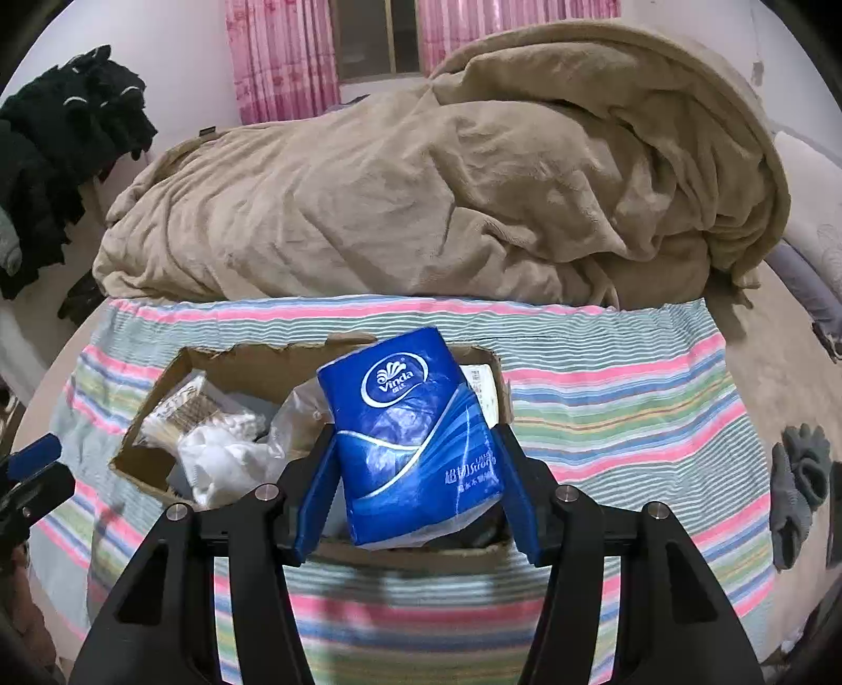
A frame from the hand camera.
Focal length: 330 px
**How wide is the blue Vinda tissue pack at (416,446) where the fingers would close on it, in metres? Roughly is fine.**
About 0.05 m.

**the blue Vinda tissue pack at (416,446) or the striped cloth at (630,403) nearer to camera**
The blue Vinda tissue pack.

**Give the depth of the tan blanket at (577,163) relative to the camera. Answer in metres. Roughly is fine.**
About 0.24 m.

